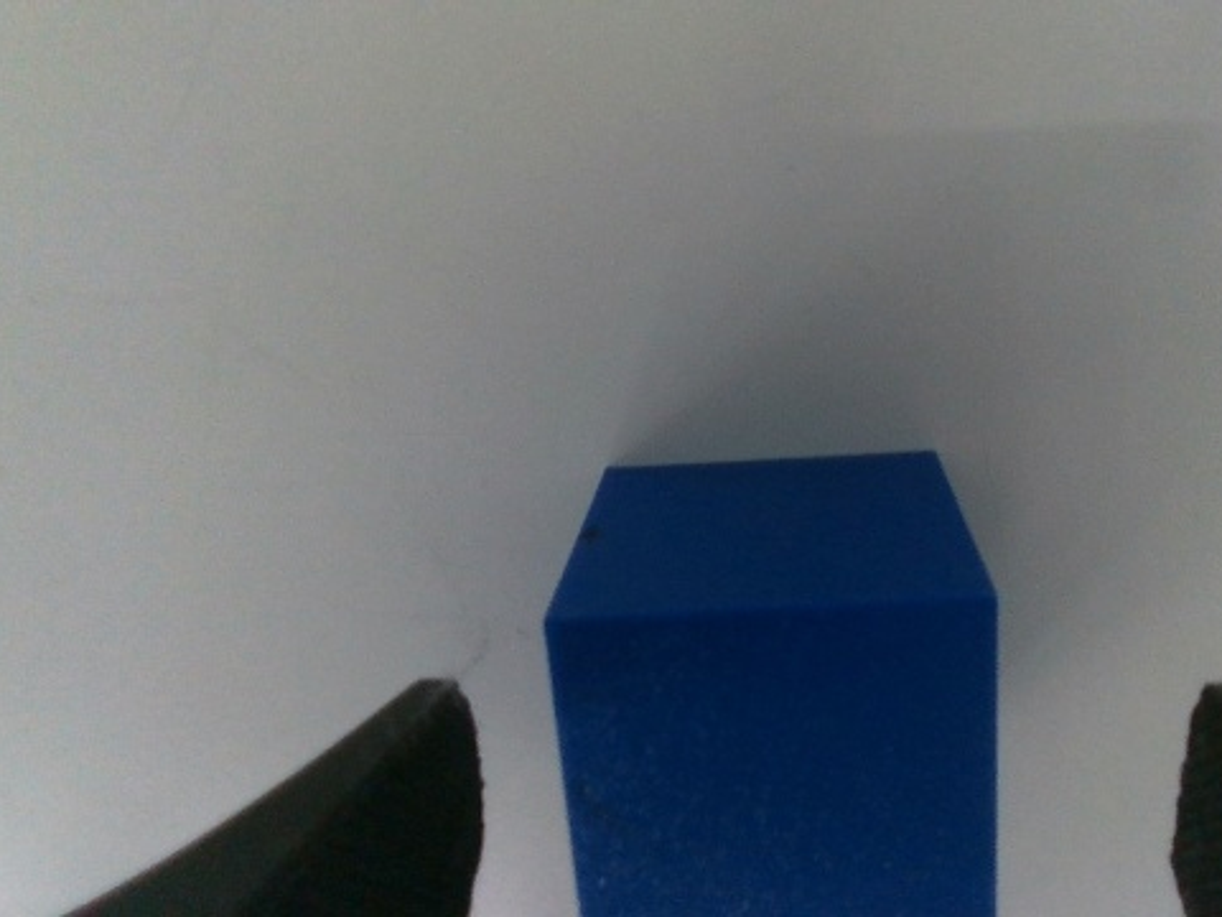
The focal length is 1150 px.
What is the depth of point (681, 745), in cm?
14.1
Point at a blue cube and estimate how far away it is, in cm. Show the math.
Pixel: (777, 676)
Edges: (553, 683), (994, 683)
Apparent size = 994 - 553 = 441 px
Physical size: about 5.3 cm
Distance from the camera = focal length * physical size / apparent size = 1150 * 5.3 / 441 = 13.8 cm
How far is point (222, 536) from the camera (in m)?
0.182
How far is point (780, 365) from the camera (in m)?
0.170
